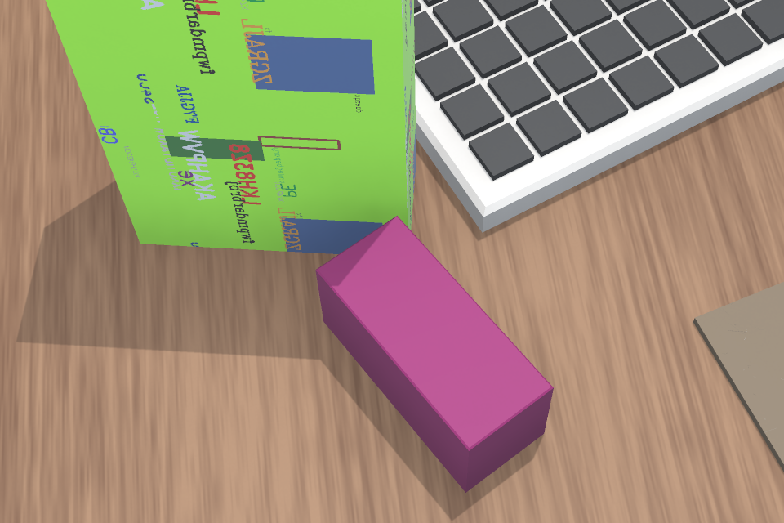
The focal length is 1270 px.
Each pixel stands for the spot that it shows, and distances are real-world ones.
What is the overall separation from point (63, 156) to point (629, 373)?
8.30 inches

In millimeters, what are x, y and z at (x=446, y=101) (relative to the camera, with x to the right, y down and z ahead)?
(19, -55, 439)

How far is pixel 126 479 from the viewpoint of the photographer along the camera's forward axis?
0.392 meters

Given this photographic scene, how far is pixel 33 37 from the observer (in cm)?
47.9

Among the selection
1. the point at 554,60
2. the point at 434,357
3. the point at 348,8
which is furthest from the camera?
the point at 554,60

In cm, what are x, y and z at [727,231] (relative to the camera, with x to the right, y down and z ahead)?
(11.3, -1.0, 43.0)

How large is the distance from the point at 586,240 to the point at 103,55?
0.174 m

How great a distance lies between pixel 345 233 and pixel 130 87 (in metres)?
0.093

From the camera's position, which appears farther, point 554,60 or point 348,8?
point 554,60

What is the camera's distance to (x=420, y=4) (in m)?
0.460

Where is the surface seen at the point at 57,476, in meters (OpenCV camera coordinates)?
(-0.103, 0.066, 0.393)

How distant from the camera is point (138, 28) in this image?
33.3cm

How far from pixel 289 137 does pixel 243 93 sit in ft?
0.076

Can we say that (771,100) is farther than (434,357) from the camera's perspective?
Yes

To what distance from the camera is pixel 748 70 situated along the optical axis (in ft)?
1.463

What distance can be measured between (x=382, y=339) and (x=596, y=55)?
0.465 ft

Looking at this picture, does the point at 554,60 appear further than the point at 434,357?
Yes

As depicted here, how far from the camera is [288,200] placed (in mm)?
401

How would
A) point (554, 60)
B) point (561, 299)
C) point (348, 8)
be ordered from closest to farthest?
point (348, 8)
point (561, 299)
point (554, 60)

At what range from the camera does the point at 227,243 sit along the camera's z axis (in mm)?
428

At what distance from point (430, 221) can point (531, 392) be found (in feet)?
0.301

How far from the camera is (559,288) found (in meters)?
0.421

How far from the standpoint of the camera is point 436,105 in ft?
1.449
